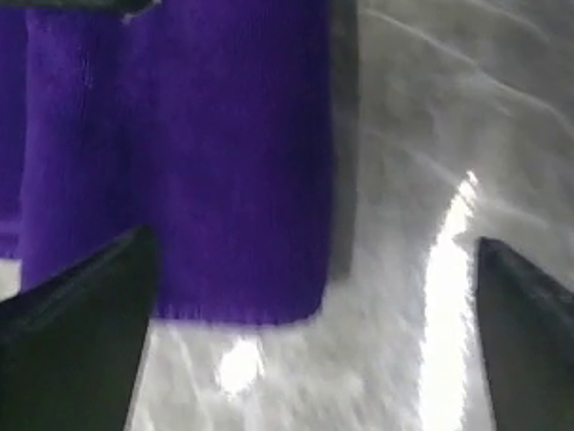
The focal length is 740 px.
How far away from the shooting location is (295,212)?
7.73 inches

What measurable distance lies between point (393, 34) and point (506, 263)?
9.1 cm

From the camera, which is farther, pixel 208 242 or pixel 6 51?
pixel 6 51

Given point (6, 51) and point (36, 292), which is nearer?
point (36, 292)

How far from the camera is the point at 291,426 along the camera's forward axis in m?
0.24

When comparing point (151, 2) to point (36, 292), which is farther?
point (151, 2)

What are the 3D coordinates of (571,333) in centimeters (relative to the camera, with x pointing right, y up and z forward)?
(3.7, -1.5, 9.4)

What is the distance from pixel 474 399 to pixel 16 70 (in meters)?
0.18

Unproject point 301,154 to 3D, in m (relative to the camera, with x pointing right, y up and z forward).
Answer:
(0.004, 0.016, 0.194)

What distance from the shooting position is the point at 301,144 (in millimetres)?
194

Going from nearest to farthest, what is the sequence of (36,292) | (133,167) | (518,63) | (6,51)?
(36,292) → (518,63) → (133,167) → (6,51)

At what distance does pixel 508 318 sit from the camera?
117mm

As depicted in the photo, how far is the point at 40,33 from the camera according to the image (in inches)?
8.38

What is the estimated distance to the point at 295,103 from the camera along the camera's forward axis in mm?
191

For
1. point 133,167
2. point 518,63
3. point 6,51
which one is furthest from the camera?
point 6,51

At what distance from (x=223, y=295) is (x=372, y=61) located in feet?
0.25

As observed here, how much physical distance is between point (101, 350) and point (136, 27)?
0.352 feet

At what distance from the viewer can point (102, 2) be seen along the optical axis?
186mm

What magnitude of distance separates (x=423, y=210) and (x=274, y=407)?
0.269 feet

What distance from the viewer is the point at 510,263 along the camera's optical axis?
4.92 inches

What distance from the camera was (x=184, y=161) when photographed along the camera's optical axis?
0.651ft

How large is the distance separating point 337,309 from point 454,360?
0.121 feet

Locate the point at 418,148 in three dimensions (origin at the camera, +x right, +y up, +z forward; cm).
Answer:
(3.6, 1.8, 20.0)
